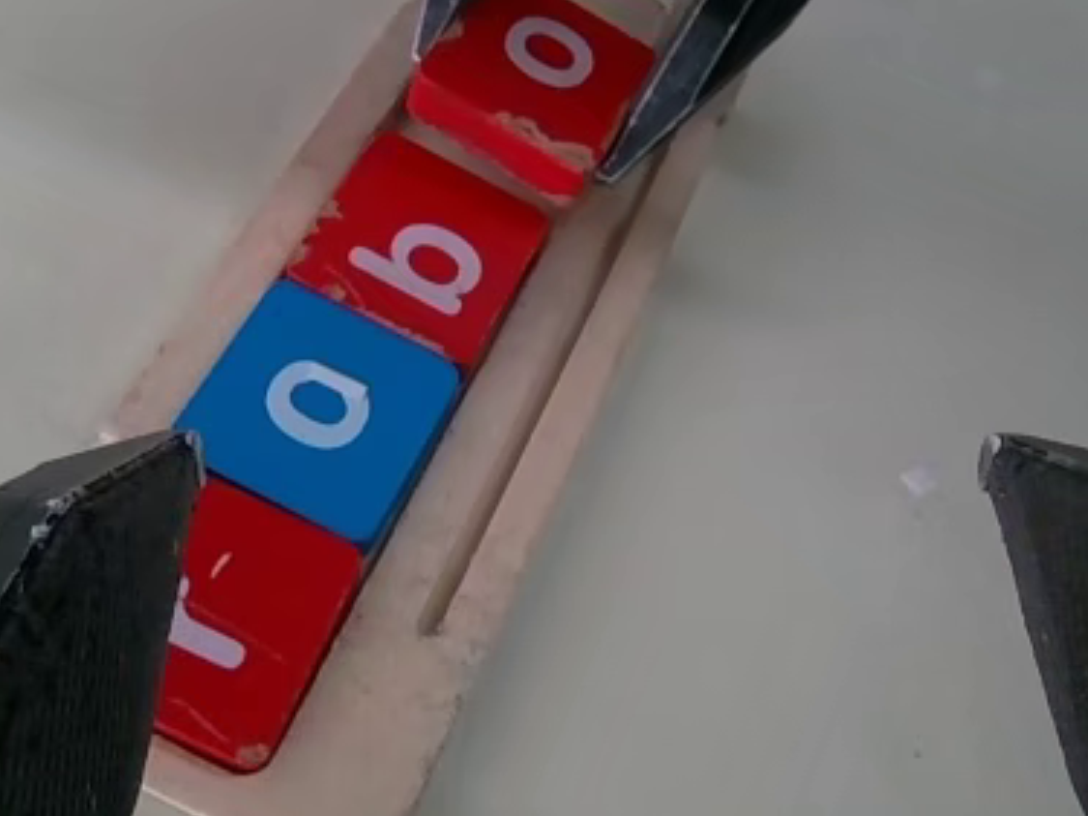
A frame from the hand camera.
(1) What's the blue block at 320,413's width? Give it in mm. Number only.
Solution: 31
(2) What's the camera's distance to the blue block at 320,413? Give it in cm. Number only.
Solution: 15.7
